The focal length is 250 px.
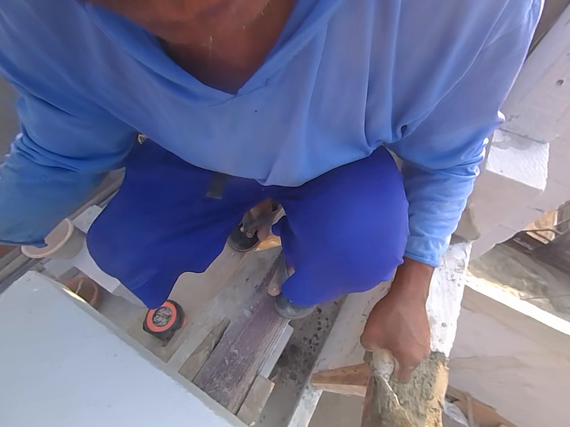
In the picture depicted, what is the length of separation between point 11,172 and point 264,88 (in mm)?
387

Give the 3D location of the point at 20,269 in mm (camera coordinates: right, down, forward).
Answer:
(-1333, 279, 1250)

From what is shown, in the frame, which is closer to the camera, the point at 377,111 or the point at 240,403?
the point at 377,111

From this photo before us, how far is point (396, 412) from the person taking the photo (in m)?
0.288

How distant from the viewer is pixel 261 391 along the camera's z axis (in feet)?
1.531

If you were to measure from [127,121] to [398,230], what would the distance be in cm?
30.6

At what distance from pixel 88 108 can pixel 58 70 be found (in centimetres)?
4.0

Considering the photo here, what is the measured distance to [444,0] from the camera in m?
0.141

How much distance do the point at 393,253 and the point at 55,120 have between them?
377 millimetres

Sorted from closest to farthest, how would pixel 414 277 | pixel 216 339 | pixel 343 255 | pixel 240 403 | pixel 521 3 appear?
pixel 521 3
pixel 343 255
pixel 414 277
pixel 240 403
pixel 216 339

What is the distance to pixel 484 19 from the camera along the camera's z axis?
14.3 cm

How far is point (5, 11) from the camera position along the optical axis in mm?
178

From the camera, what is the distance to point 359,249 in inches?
10.13

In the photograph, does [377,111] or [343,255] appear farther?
[343,255]

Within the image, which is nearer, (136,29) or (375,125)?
(136,29)

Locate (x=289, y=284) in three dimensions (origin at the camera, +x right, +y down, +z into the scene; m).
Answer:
(0.005, 0.076, 0.268)

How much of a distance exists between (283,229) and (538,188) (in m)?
0.452

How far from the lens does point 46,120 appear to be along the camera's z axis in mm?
267

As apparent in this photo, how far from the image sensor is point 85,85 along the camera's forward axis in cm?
22.2

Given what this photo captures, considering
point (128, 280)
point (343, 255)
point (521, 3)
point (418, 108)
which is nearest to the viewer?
point (521, 3)

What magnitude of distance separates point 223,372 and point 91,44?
0.523m

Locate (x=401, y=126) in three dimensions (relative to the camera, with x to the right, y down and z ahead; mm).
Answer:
(101, -76, 217)

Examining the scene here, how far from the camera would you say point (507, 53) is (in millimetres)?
167
